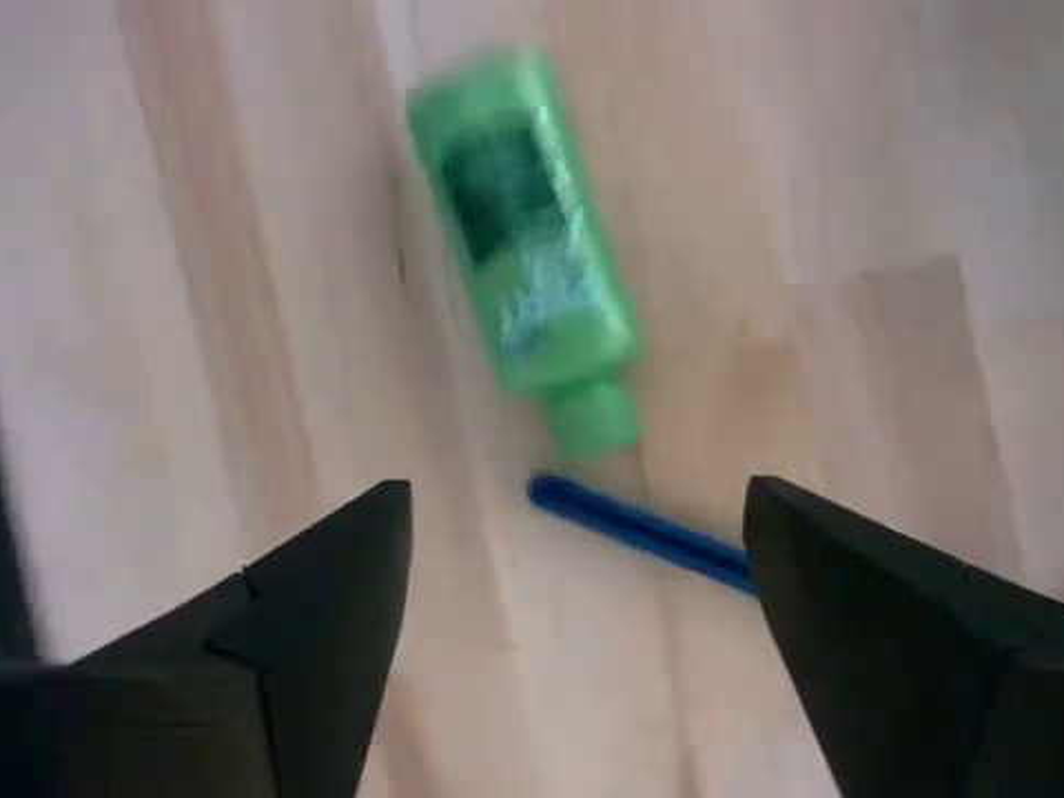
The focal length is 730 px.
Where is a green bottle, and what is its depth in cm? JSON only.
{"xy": [502, 165], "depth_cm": 17.0}
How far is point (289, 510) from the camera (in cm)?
20.8
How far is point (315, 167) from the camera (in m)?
0.203
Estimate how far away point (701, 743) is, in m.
0.194
